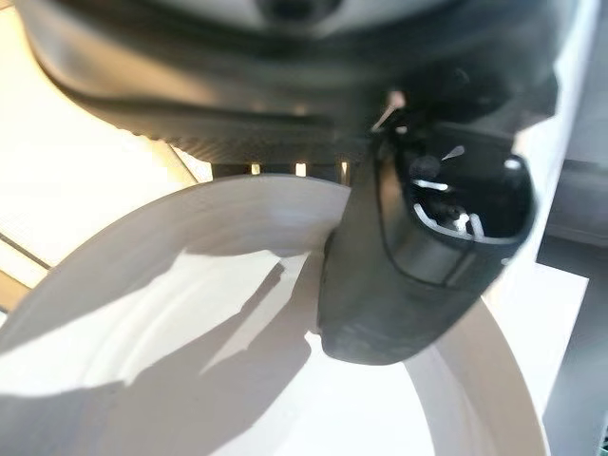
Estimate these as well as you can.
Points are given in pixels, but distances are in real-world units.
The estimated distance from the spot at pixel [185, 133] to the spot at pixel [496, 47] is 6 centimetres.
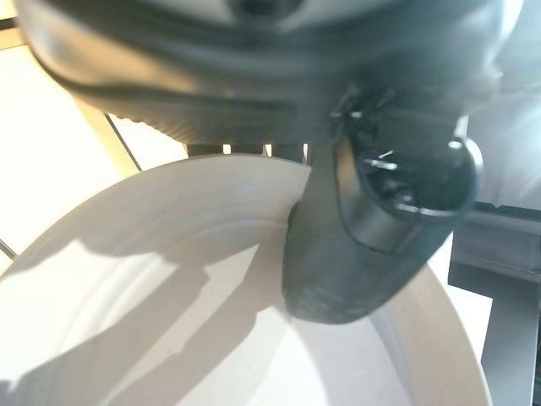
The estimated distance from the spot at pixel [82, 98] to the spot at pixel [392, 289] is 10 centimetres.
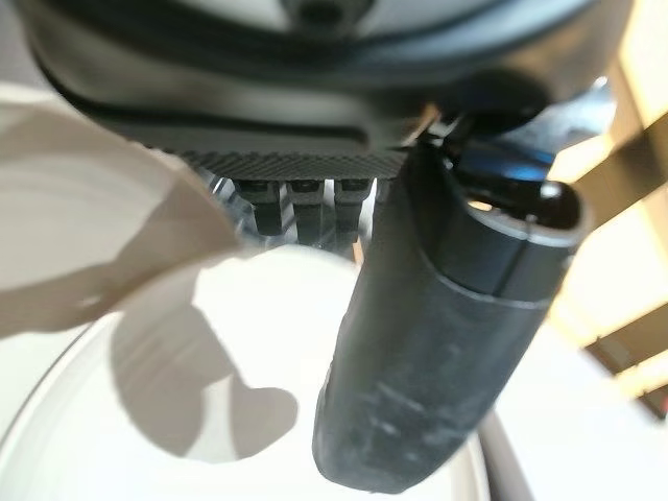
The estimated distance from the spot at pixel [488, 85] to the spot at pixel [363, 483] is 10 centimetres.
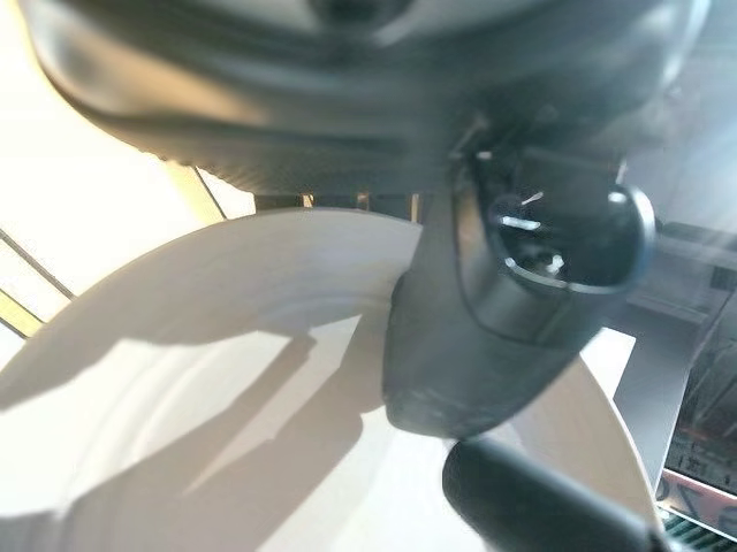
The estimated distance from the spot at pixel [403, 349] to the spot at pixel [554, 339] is 3 centimetres.
